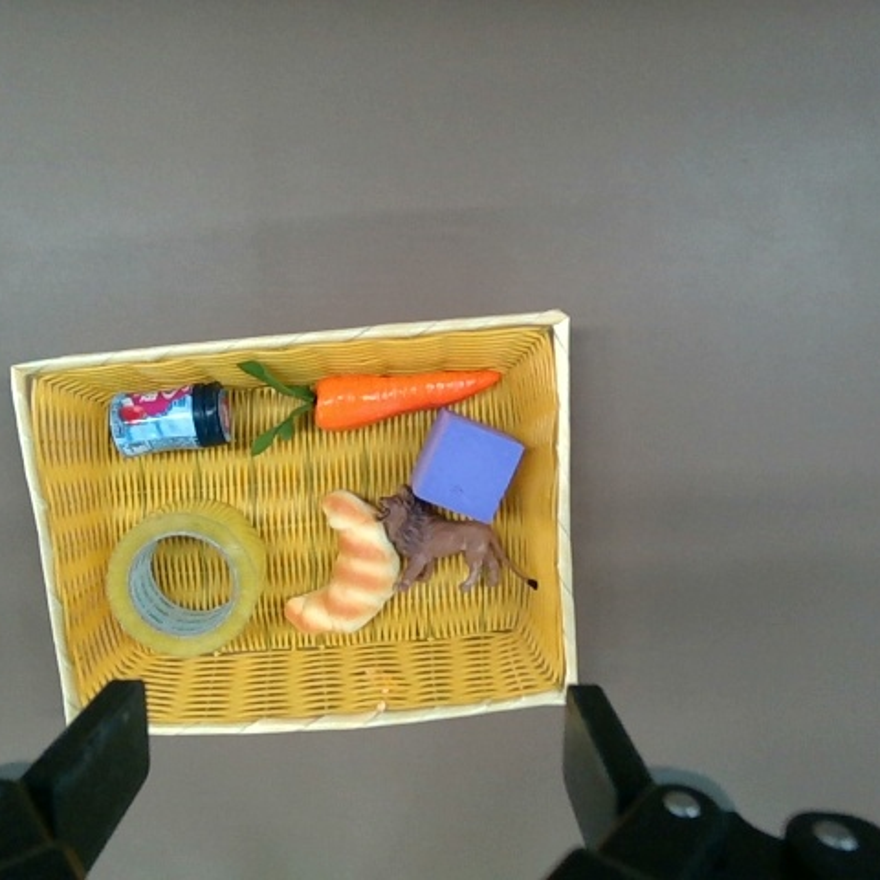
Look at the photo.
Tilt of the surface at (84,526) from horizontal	72°
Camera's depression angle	82°
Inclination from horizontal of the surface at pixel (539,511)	68°
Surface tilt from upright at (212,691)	26°
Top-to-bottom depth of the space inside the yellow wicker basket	6.4 cm
